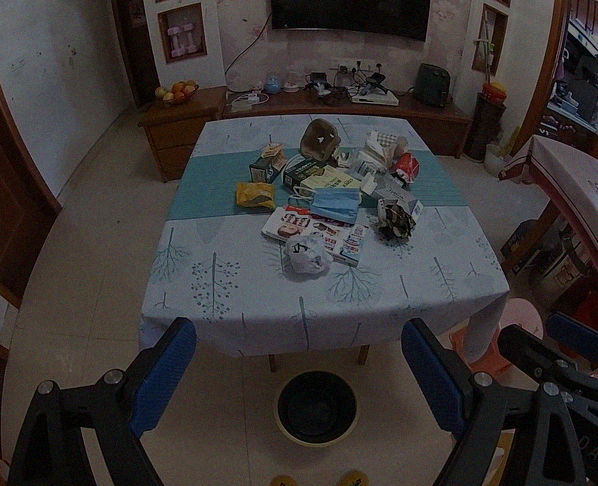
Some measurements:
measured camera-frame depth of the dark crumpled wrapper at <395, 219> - 44.3 cm
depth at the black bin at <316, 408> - 85.9 cm
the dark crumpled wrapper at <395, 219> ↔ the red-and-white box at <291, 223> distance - 18.3 cm
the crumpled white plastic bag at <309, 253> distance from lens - 40.6 cm
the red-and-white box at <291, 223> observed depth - 48.8 cm
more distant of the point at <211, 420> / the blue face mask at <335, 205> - the point at <211, 420>
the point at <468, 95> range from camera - 171.2 cm
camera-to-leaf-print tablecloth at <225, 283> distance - 42.5 cm
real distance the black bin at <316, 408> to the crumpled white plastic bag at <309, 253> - 74.1 cm
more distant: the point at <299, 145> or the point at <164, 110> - the point at <164, 110>
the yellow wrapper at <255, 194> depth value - 51.0 cm
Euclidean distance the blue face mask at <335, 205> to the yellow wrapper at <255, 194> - 15.4 cm
